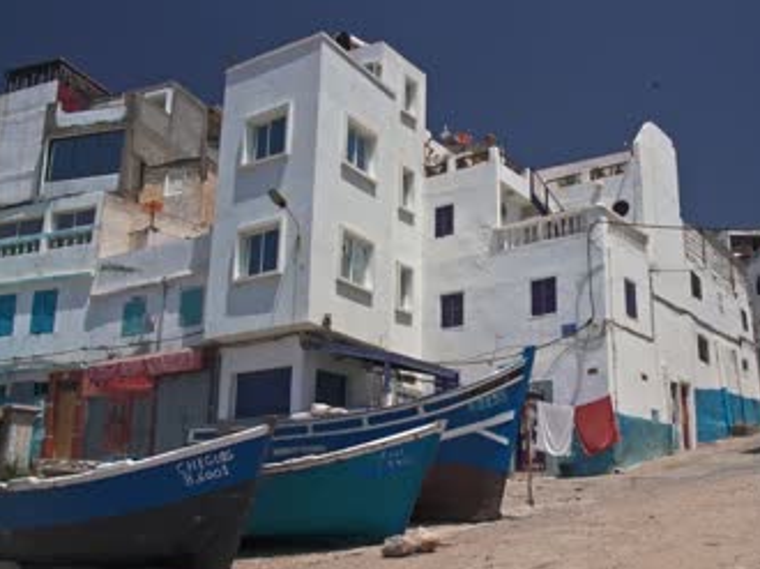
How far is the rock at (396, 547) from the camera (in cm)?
973.8
